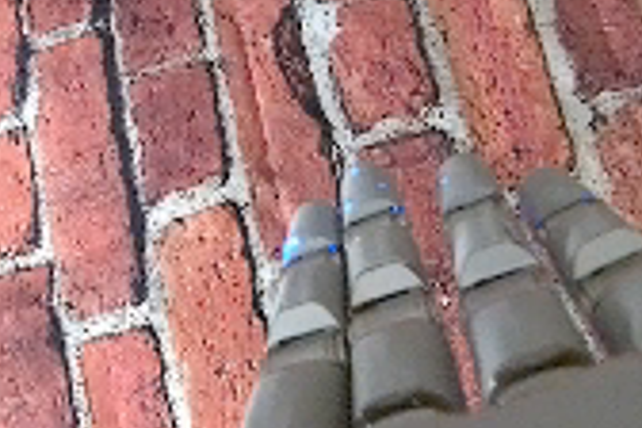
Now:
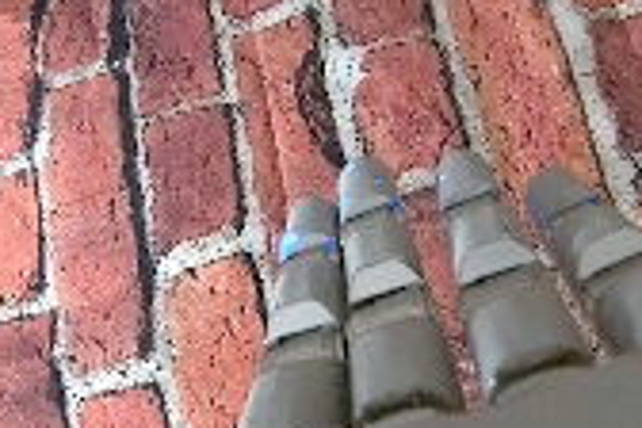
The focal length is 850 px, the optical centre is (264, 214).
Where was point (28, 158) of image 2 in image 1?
[18, 117]
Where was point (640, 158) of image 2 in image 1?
[597, 102]
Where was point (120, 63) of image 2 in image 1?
[103, 22]
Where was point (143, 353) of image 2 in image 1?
[137, 298]
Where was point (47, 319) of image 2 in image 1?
[44, 270]
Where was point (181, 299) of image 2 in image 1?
[171, 247]
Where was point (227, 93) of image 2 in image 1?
[208, 50]
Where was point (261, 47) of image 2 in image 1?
[240, 4]
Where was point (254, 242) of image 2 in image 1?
[238, 191]
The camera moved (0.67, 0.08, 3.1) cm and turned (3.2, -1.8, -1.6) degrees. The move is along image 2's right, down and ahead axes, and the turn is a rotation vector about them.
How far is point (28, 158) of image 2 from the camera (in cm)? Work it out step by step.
In image 1: (18, 117)
Lens distortion: small, but non-square pixels can throw off triangulation
Depth by eye ≈ 57.7 cm
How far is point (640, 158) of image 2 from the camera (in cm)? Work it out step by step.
In image 1: (597, 102)
Lens distortion: small, but non-square pixels can throw off triangulation
Depth by eye ≈ 48.7 cm
